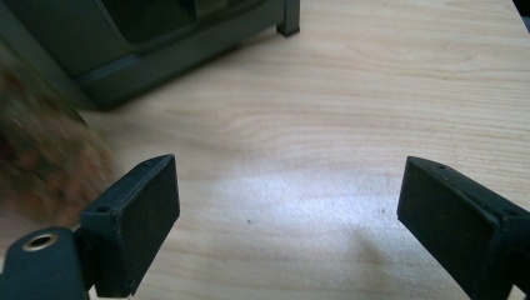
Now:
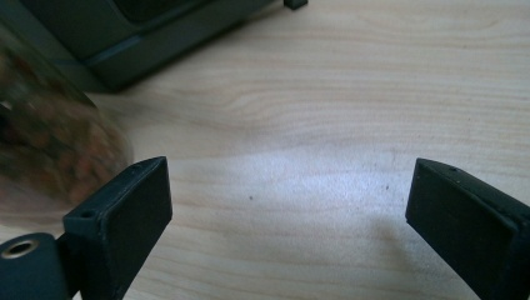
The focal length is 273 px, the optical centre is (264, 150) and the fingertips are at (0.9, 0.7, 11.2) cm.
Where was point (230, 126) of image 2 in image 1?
[226, 148]
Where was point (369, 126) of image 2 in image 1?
[363, 151]
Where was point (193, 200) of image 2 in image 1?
[188, 224]
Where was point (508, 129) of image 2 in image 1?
[489, 155]
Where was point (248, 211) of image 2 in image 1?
[246, 236]
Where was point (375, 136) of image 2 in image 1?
[369, 161]
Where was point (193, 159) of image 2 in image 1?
[188, 181]
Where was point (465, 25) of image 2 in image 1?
[444, 59]
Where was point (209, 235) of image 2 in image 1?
[206, 261]
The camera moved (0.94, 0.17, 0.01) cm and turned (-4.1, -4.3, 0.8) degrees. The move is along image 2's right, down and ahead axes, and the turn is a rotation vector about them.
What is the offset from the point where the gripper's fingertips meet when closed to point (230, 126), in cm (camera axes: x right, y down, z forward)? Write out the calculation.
In image 1: (226, 148)
Lens distortion: small
With the camera's turn undone = (226, 148) rotated by (4.1, 4.3, -0.8) degrees = (246, 129)
Shift in x = 246 − 230 = 16 px
Pixels from centre = 246 − 264 = -18 px
Depth = (focal length × move right − pixels from centre × move ahead) / shift = (273 × 0.94 − (-18) × 0.01) / 16 = (256.62 − (-0.18)) / 16 = 256.8 / 16 = 16.1 cm
Right of the camera = (x − centre x) × depth / focal length = (230 − 264) × 16.1 / 273 = -2.0 cm
Down from the camera = (y − centre y) × depth / focal length = (126 − 150) × 16.1 / 273 = -1.4 cm
From the fingertips = (right, down, depth) − fingertips = (-2.0, -1.4, 16.1) − (0.9, 0.7, 11.2) = (-2.9, -2.1, 4.9) cm
Between the fingers? no
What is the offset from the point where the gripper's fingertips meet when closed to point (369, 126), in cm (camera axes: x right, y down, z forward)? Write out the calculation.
In image 1: (363, 151)
Lens distortion: small
With the camera's turn undone = (363, 151) rotated by (4.1, 4.3, -0.8) degrees = (387, 130)
Shift in x = 387 − 369 = 18 px
Pixels from centre = 387 − 264 = 123 px
Depth = (focal length × move right − pixels from centre × move ahead) / shift = (273 × 0.94 − 123 × 0.01) / 18 = (256.62 − 1.23) / 18 = 255.39 / 18 = 14.2 cm
Right of the camera = (x − centre x) × depth / focal length = (369 − 264) × 14.2 / 273 = 5.5 cm
Down from the camera = (y − centre y) × depth / focal length = (126 − 150) × 14.2 / 273 = -1.2 cm
From the fingertips = (right, down, depth) − fingertips = (5.5, -1.2, 14.2) − (0.9, 0.7, 11.2) = (4.6, -1.9, 3.0) cm
Between the fingers? no
